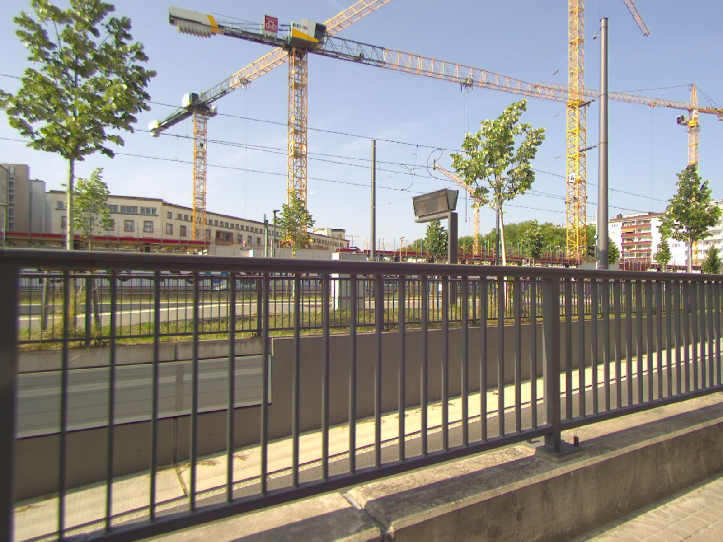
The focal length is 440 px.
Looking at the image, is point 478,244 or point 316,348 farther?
point 478,244

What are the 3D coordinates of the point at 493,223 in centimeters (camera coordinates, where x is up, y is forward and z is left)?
(142, 1384, -413)

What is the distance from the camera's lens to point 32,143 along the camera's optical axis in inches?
282

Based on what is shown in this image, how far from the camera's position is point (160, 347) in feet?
21.8

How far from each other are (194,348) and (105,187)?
59.9 feet

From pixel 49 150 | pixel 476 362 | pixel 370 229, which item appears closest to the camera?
pixel 49 150

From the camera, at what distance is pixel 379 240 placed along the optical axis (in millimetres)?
51742

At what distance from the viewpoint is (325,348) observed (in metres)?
7.94

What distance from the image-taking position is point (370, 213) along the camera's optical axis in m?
28.0

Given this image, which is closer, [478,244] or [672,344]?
[672,344]

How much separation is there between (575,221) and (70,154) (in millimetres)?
77797

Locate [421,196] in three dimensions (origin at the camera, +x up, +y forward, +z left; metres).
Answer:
(2.20, 13.64, -1.84)

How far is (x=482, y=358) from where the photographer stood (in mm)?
9838

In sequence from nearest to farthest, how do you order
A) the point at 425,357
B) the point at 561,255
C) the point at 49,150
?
the point at 49,150, the point at 425,357, the point at 561,255

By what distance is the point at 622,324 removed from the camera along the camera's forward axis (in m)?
2.95

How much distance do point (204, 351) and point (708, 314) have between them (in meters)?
6.34

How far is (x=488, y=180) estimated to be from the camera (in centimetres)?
1227

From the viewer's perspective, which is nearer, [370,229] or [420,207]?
[420,207]

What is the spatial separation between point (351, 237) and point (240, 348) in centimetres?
4291

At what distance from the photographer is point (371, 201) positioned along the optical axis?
28.1 m

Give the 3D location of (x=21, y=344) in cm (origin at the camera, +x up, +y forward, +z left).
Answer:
(-99, 623, 472)

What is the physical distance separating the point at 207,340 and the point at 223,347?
0.27 m

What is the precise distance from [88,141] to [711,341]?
8.42 metres
